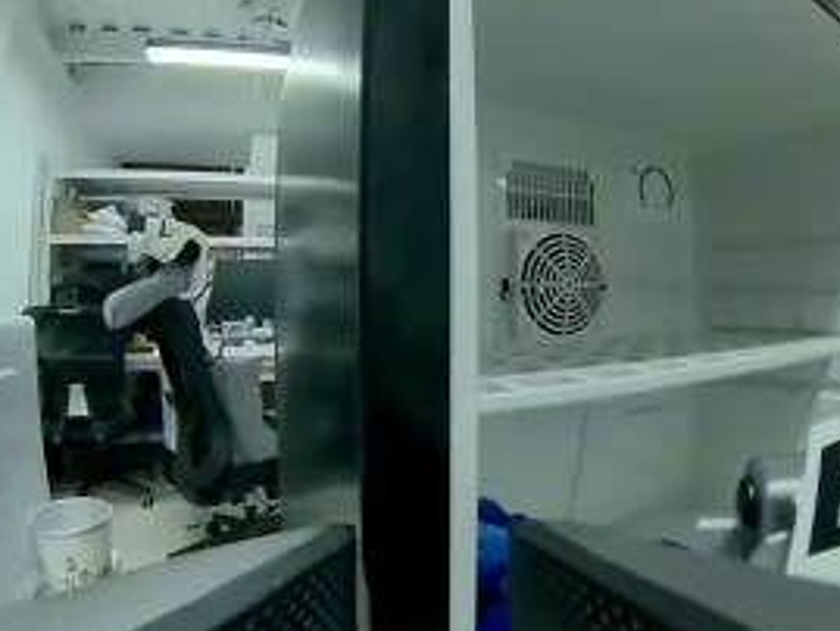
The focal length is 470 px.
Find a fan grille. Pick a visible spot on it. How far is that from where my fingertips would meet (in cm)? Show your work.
Where the fingertips would meet: at (462, 503), depth ≈ 11.0 cm
Fan grille: at (560, 282), depth ≈ 36.0 cm
Ahead = object depth - fingertip depth = 36.0 - 11.0 = 25.0 cm
Right of the fingertips ≈ 9.3 cm
Down from the fingertips ≈ -5.7 cm
Straight-line distance = √(ahead² + right² + down²) = √(25.0² + 9.3² + (-5.7)²) = 27.3 cm
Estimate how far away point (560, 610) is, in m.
0.08
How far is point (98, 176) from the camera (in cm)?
279.8
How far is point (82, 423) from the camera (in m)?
2.02
